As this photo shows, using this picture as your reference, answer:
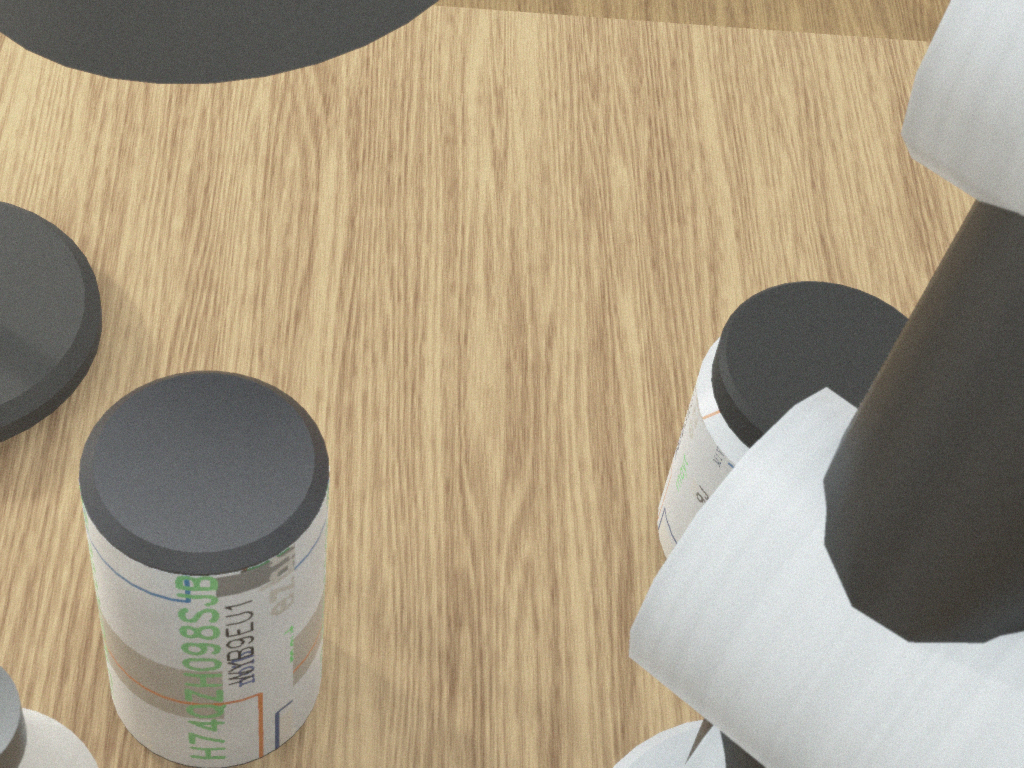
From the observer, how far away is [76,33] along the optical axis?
432 mm

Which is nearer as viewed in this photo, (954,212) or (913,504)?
(913,504)

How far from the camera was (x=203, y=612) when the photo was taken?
0.475m

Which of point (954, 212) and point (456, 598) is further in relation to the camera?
point (954, 212)

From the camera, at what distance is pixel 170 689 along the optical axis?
20.12 inches

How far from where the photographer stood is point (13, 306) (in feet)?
2.075

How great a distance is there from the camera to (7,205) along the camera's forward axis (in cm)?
66.0

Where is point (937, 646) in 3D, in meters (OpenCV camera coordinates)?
(0.087, 0.053, 0.366)

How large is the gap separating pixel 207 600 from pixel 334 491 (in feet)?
0.501

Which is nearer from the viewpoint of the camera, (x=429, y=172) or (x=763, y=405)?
(x=763, y=405)

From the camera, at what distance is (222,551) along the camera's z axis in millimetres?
460

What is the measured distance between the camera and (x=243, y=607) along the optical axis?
18.80 inches

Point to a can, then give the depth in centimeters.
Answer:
(209, 563), 46.0 centimeters

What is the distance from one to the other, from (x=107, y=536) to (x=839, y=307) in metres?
0.238

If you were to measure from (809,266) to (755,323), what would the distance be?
16.2 centimetres

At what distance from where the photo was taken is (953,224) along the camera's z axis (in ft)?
2.396

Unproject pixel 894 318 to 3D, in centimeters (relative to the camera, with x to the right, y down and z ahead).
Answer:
(12.0, -2.0, 56.1)

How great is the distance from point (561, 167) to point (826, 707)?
0.389 meters
